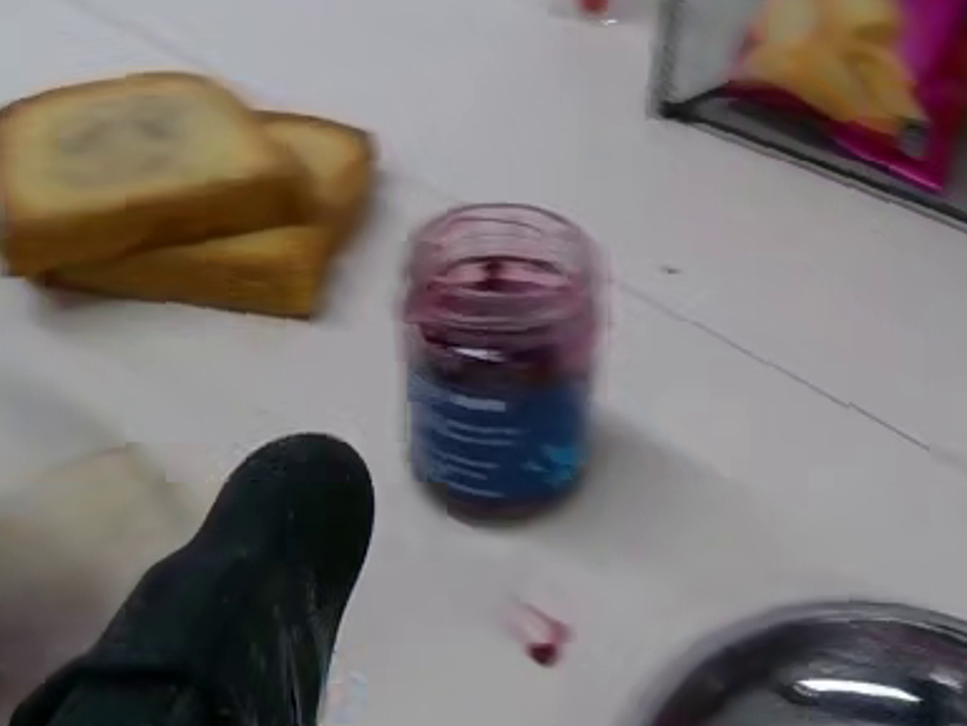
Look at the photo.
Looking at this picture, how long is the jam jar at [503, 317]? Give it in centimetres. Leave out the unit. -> 8.9
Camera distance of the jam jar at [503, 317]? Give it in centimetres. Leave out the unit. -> 25.3
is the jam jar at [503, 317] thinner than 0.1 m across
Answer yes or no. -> Yes.
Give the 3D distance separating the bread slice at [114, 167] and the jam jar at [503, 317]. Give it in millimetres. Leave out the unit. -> 204
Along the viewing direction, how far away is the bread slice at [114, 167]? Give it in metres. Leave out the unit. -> 0.365
